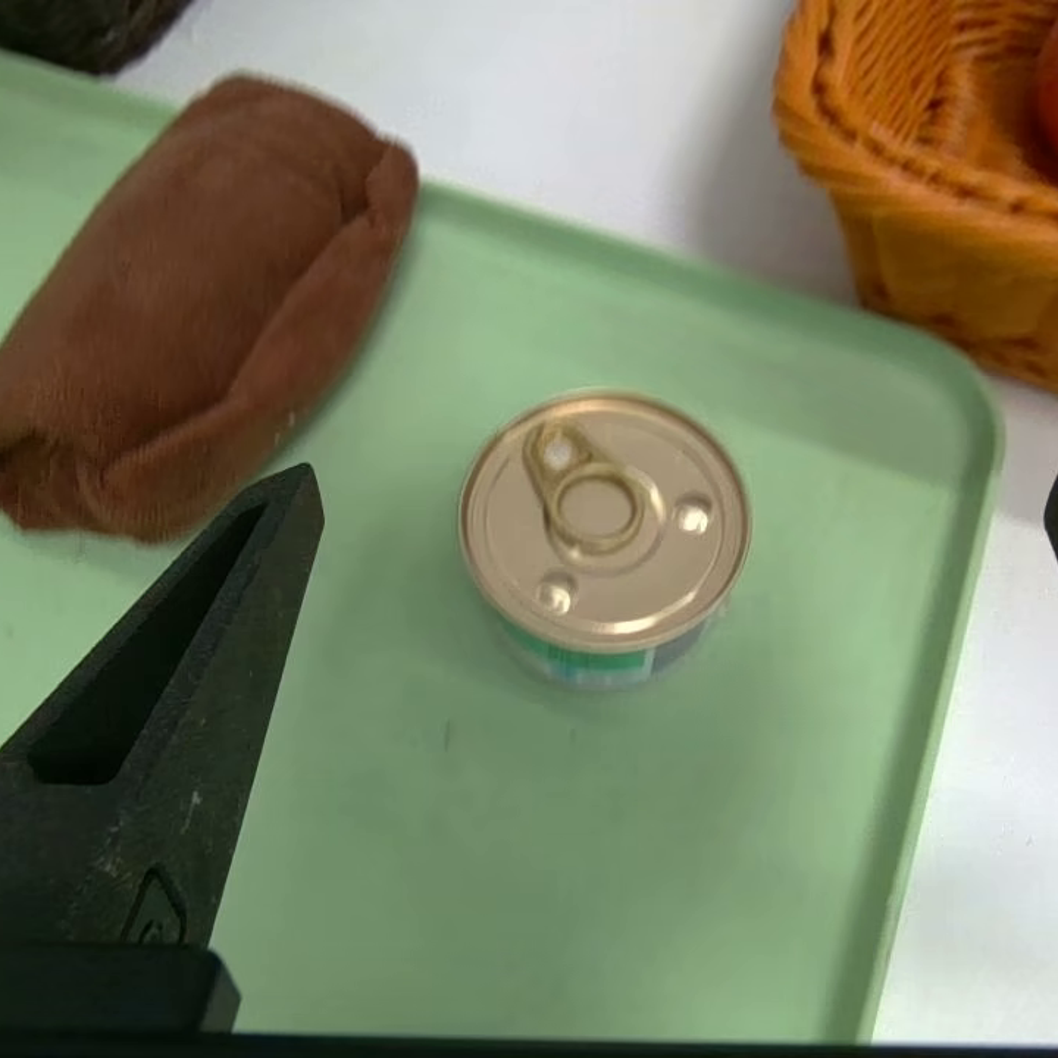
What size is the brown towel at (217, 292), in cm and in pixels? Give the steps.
Actual span ≈ 13.3 cm
Endpoints: (50, 528), (346, 113)
Span in the image = √((346 - 50)² + (528 - 113)²) = 510 px
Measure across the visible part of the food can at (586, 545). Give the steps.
Actual span ≈ 6.5 cm
Endpoints: (486, 601), (734, 465)
Span in the image = √((734 - 486)² + (601 - 465)²) = 283 px
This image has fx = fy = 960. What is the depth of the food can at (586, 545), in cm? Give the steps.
Depth = focal length · actual span / span in the image = 960 · 6.5 / 283 = 22.0 cm
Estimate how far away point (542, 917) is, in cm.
21.3
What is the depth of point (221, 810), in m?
0.09
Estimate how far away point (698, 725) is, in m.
0.23
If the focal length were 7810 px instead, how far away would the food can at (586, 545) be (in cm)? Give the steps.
Depth = focal length · actual span / span in the image = 7810 · 6.5 / 283 = 179.4 cm
